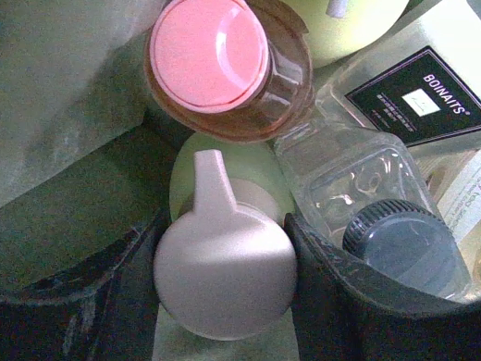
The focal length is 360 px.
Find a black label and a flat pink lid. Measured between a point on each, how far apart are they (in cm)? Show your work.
Black label: pixel (422, 96), depth ≈ 18.2 cm
Flat pink lid: pixel (209, 55), depth ≈ 9.2 cm
Offset across the image ≈ 10.2 cm
Depth offset = 18.2 - 9.2 = 9.0 cm
Total distance = sqrt(offset across the image^2 + depth offset^2) = sqrt(10.2^2 + 9.0^2) = 13.6 cm
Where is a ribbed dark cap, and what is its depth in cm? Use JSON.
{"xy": [403, 244], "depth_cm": 11.7}
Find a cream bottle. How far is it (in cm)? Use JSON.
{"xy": [225, 286], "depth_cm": 11.1}
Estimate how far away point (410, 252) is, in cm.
11.7
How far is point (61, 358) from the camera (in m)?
0.058
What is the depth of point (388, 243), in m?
0.117
